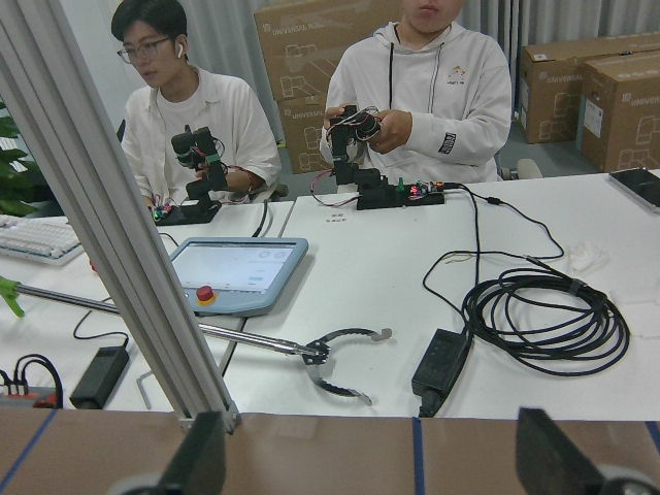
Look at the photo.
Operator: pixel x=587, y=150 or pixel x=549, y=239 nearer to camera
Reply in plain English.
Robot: Pretty sure it's pixel x=549, y=239.
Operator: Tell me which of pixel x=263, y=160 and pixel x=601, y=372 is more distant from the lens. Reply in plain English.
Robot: Pixel x=263, y=160 sits farther back.
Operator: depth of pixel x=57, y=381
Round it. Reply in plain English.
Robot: The camera is 0.7 m from pixel x=57, y=381.
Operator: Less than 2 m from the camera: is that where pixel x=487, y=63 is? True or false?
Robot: true
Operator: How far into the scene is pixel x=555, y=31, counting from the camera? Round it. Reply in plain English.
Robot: I'd estimate 2.9 m.
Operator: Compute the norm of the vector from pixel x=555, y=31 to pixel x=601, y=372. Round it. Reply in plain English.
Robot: That's roughly 2.9 m.
